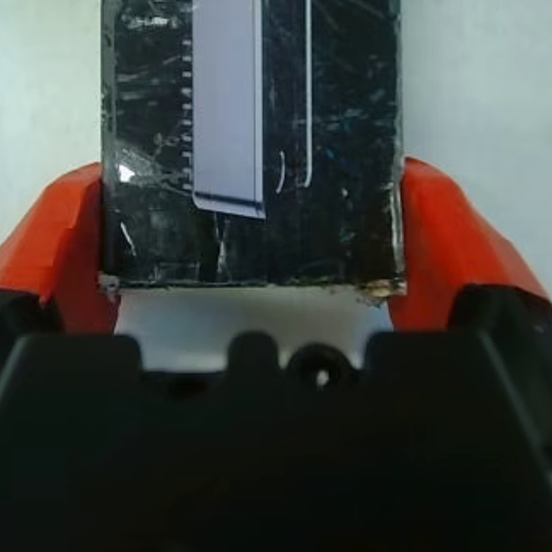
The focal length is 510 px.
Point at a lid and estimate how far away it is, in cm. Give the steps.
Location: (253, 16)
Edge pixels: (102, 45), (396, 43)
Apparent size = √((396 − 102)² + (45 − 43)²) = 294 px
Physical size ≈ 6.1 cm
Distance from the camera = focal length × physical size ÷ apparent size = 510 × 6.1 ÷ 294 = 10.6 cm
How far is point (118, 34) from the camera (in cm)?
10.5
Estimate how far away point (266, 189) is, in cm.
10.4
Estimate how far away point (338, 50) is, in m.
0.106
